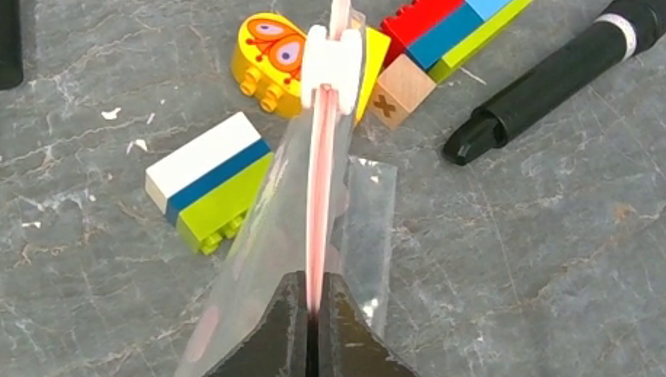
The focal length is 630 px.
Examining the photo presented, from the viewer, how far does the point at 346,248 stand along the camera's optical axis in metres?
0.379

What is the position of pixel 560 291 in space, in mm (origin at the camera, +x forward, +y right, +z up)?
(415, 150, -69)

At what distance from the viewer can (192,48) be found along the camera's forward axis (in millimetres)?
393

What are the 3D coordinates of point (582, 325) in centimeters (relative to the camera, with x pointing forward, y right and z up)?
(41.1, 16.4, -9.0)

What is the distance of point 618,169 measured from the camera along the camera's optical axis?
1.519 ft

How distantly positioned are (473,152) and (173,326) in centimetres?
21.3

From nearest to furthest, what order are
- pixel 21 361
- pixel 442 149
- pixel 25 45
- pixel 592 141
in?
pixel 21 361, pixel 25 45, pixel 442 149, pixel 592 141

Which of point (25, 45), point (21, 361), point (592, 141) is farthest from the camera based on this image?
point (592, 141)

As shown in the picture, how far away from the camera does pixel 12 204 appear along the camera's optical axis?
1.090ft

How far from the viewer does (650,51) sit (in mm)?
512

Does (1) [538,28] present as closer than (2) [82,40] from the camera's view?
No

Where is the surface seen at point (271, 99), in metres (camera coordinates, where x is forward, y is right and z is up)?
(0.382, -0.037, 0.053)

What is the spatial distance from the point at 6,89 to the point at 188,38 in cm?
10.9

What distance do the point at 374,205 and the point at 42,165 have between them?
7.64 inches

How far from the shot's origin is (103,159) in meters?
0.355

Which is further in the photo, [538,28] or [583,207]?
[538,28]

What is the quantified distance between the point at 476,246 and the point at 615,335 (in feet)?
0.373

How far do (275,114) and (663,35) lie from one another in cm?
30.4

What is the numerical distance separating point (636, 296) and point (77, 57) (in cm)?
39.5

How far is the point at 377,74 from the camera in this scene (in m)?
0.388

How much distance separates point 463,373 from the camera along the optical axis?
1.231ft

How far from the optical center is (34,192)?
0.338 meters
